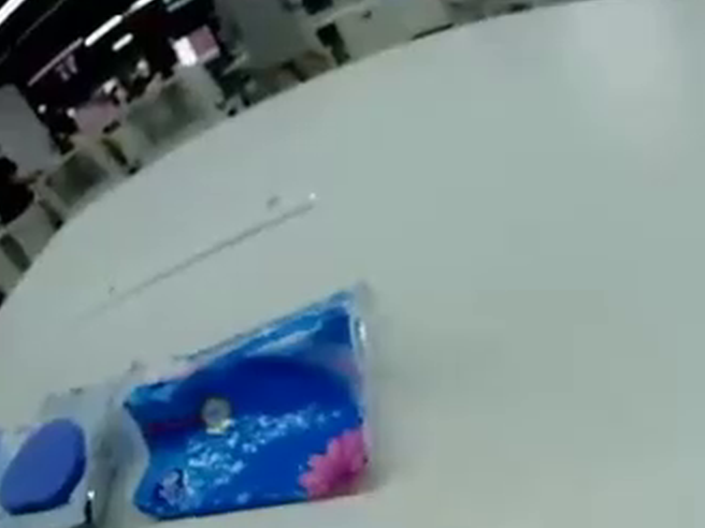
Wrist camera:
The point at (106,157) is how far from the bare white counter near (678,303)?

I get 286.7 centimeters.

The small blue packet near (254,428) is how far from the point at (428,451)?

I get 7.9 centimeters.

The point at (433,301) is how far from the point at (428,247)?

I get 4.8 centimeters.

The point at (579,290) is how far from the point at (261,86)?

I get 273.6 centimeters.

